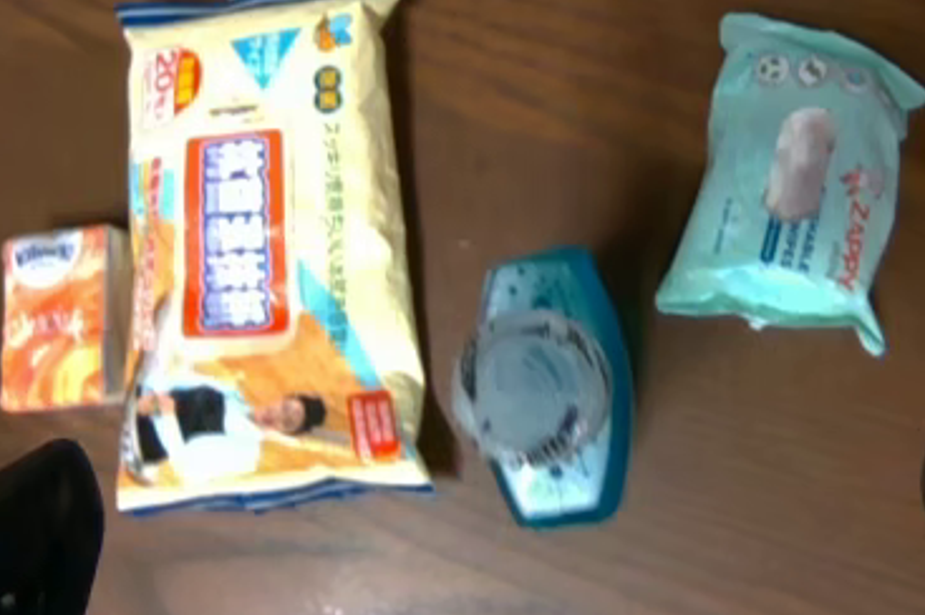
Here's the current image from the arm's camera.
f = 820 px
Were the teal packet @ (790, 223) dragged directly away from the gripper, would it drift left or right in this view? Right.
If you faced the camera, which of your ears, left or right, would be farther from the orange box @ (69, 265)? Left.
